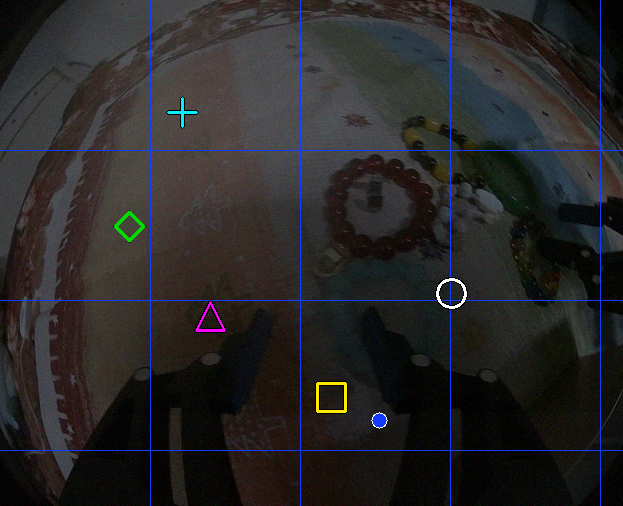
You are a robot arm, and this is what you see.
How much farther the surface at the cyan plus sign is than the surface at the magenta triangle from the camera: 3 inches.
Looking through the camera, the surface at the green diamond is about 6 inches away.
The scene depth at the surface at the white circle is 5 inches.
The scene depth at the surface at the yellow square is 4 inches.
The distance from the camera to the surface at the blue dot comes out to 4 inches.
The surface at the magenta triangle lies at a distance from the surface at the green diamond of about 4 inches.
